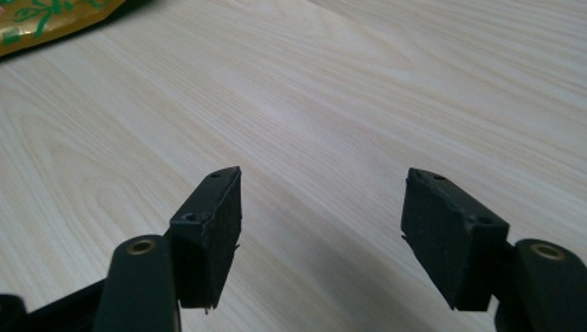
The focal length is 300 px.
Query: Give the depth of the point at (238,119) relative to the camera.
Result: 17.6 centimetres
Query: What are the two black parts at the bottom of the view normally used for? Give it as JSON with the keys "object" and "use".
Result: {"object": "gripper fingers", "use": "grasping and holding objects"}
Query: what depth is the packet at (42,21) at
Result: 23.5 centimetres
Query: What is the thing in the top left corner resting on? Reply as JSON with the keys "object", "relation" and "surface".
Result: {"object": "gold and green packet", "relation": "on", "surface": "pale wood-grain surface"}
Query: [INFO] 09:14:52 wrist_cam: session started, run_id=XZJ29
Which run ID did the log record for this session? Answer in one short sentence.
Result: The log recorded the run ID XZJ29.
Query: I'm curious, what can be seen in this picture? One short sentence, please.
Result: A shiny gold packet with green markings and two black gripper fingers are in view over a pale wood-grain surface.
